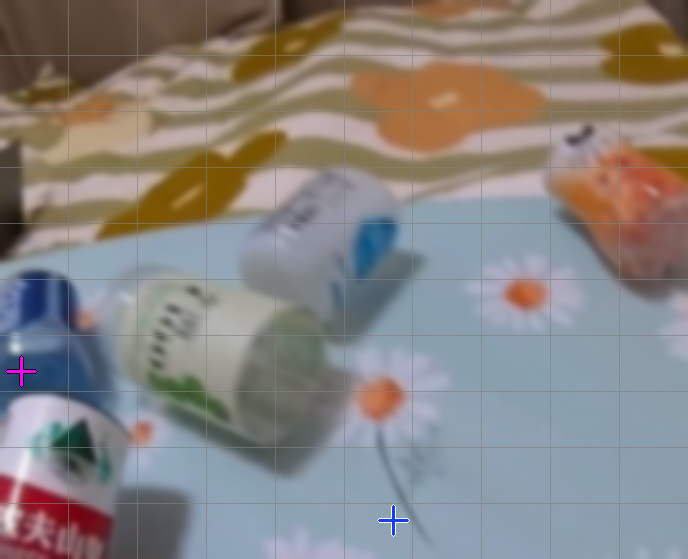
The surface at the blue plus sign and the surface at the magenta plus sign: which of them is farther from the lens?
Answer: the surface at the magenta plus sign
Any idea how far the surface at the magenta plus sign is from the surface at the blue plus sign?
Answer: 8.4 inches
